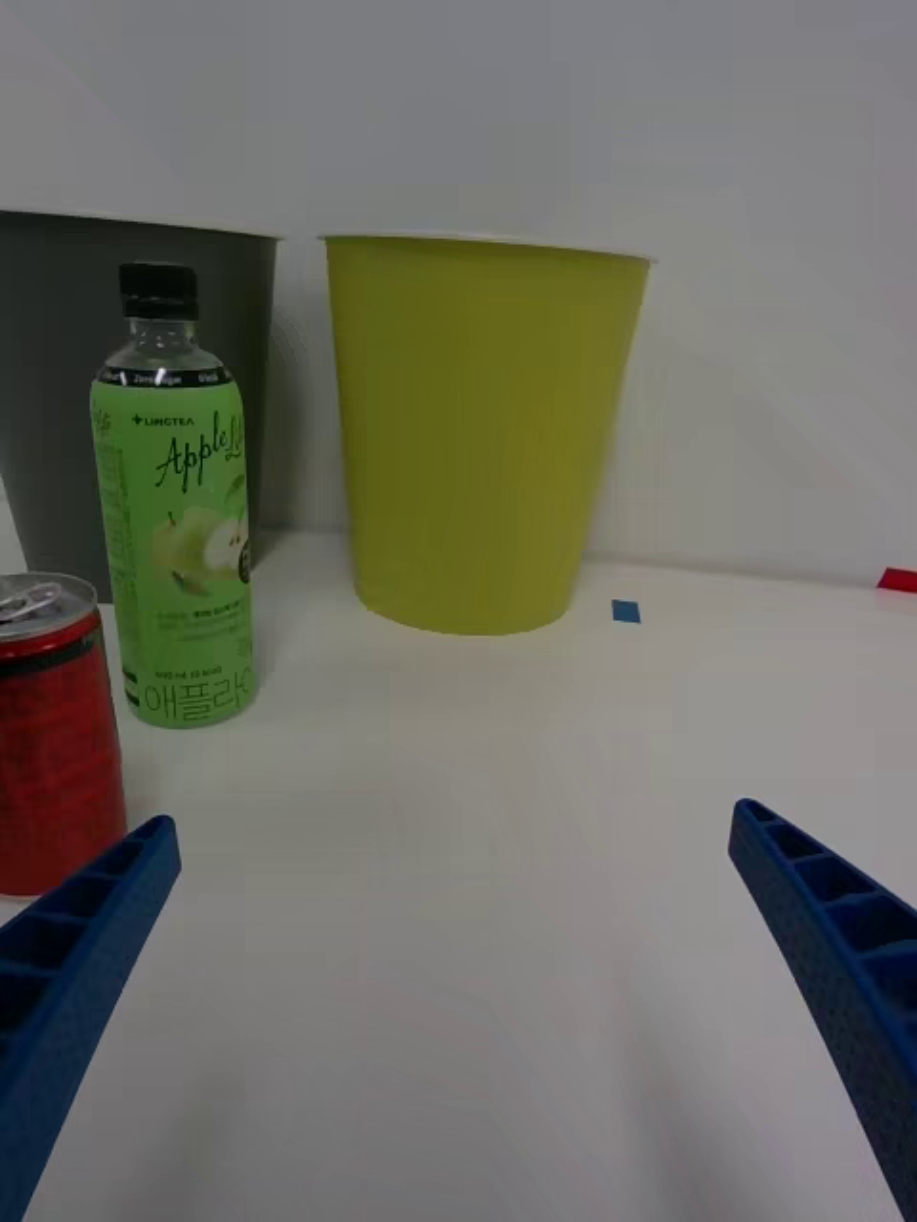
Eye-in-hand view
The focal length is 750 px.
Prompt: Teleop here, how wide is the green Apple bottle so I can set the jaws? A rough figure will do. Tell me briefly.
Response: Probably around 6 cm.

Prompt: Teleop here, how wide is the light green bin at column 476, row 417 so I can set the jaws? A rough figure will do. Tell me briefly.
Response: Probably around 16 cm.

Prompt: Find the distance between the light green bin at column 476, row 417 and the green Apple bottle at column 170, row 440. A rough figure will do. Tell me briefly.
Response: 18 cm

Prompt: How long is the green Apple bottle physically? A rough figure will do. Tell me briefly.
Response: around 20 cm

